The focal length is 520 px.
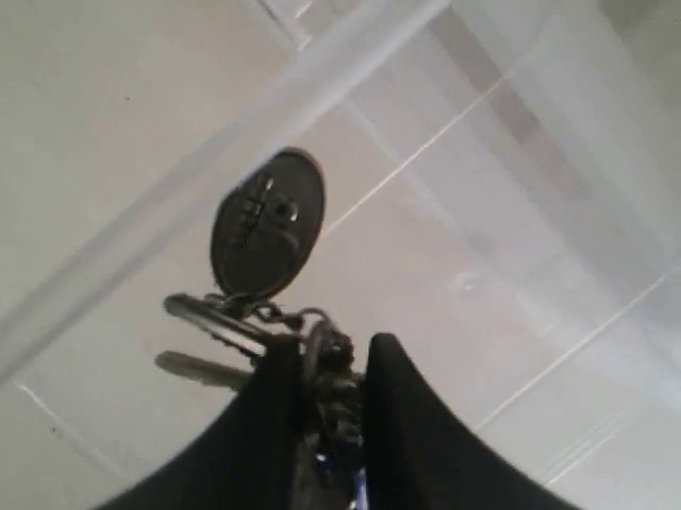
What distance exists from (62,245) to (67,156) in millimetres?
35

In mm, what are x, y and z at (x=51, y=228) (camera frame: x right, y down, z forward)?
(-112, -1, 207)

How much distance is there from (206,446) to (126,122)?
16.4 cm

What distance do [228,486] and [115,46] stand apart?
0.185 metres

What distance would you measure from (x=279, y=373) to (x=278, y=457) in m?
0.023

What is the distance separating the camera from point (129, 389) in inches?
9.03

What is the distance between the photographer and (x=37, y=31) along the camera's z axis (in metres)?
0.195

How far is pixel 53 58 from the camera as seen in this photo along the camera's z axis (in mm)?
197

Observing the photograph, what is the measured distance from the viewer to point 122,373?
0.228 m

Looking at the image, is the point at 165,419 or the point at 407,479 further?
the point at 165,419

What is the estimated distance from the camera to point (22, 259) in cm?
20.6

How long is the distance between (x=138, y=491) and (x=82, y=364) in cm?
18.5

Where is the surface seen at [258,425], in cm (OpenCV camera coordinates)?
(-1.2, 2.9, 7.9)

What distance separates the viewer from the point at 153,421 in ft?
0.763

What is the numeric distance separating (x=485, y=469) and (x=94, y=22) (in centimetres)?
20.0

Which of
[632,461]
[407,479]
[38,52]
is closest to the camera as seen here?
[407,479]

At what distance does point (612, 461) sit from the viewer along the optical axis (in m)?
0.250

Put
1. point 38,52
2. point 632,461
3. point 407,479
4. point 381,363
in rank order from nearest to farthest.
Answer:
point 407,479 → point 381,363 → point 38,52 → point 632,461

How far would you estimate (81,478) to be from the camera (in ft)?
0.760

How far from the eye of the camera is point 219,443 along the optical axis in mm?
74

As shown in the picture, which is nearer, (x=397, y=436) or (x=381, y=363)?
(x=397, y=436)

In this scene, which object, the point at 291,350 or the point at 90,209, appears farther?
the point at 90,209

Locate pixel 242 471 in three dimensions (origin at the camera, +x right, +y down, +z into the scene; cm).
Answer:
(-1.2, 3.0, 6.6)
